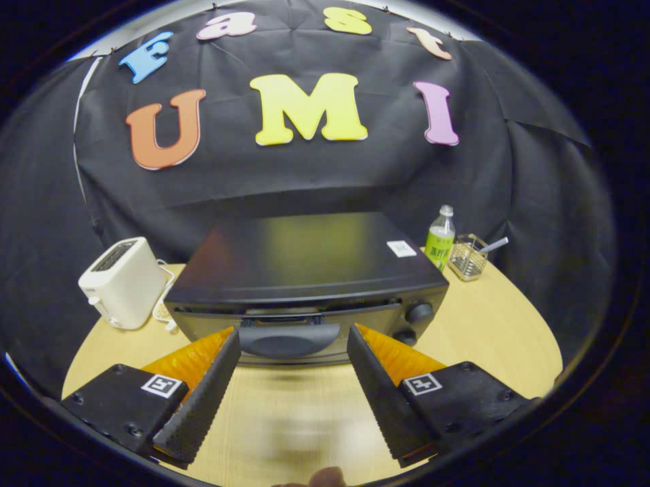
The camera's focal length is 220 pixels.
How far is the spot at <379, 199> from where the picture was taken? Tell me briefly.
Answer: Somewhere near 71.3 cm.
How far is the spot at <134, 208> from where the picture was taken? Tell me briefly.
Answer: Somewhere near 53.9 cm.
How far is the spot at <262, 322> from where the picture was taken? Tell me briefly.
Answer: Somewhere near 20.9 cm.
